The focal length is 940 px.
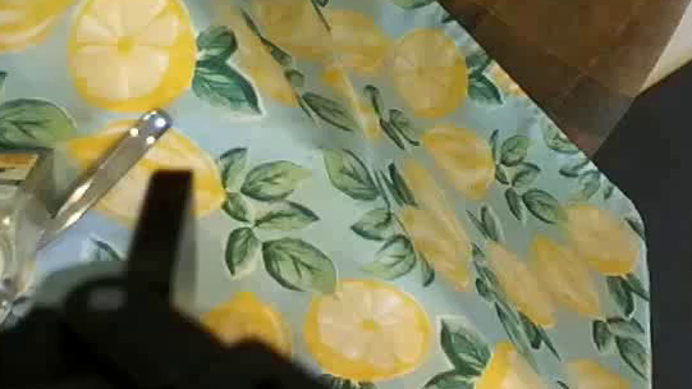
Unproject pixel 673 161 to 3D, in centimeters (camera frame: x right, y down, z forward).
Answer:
(34.7, -3.7, 103.3)

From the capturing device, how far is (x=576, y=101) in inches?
33.94

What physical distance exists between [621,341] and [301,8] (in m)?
0.385

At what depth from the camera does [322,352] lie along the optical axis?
0.609m

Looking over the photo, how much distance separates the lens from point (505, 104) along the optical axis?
847 millimetres

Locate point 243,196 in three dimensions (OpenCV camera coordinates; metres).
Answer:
(-0.062, 0.001, 0.561)

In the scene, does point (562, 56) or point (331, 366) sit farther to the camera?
point (562, 56)

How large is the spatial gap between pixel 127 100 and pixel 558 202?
0.479 metres

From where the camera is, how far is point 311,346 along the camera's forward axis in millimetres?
607

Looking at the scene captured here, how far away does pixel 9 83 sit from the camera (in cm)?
52.2

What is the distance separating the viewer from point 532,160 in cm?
87.2

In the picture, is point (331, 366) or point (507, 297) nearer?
point (331, 366)

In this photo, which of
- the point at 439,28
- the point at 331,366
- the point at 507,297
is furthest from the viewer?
the point at 439,28

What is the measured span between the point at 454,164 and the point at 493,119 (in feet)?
0.206

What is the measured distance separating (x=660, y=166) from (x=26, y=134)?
2.354ft

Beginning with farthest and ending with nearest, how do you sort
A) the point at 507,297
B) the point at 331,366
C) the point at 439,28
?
the point at 439,28 > the point at 507,297 > the point at 331,366

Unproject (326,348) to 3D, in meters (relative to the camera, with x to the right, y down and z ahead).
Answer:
(-0.013, 0.097, 0.608)

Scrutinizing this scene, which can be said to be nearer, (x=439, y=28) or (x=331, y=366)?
(x=331, y=366)

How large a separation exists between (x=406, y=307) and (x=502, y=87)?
310 millimetres

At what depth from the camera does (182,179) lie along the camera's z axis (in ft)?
0.486

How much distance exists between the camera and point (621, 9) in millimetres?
832

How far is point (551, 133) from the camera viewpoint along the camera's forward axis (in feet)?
2.852

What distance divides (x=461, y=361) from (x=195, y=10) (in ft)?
0.918
